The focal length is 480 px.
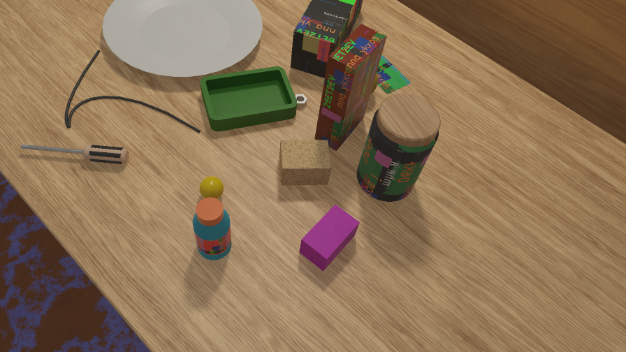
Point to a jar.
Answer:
(397, 146)

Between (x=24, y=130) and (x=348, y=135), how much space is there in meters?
0.466

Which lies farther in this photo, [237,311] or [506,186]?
[506,186]

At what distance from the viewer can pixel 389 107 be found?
0.590m

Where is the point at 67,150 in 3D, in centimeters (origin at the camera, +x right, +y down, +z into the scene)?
(-33.2, -3.4, 65.4)

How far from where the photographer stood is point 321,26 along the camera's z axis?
76.1 cm

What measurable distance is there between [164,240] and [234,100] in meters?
0.254

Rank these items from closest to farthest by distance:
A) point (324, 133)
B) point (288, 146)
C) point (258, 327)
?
point (258, 327), point (288, 146), point (324, 133)

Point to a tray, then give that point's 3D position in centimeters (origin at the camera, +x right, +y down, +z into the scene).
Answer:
(248, 98), at (-10.1, -12.1, 75.7)

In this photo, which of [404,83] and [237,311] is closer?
[237,311]

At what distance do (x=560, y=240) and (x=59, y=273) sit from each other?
1202mm

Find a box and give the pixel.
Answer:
[322,33]

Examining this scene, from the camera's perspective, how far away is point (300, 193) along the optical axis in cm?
67.1

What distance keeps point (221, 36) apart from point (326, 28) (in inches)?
7.54

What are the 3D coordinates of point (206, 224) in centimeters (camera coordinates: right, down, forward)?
(-11.9, 5.4, 54.0)

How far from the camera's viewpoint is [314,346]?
55.5cm

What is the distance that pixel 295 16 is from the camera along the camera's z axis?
88.9 centimetres

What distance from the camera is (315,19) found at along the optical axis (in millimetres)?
769

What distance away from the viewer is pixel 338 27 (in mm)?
764

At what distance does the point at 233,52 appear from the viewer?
80.0 centimetres
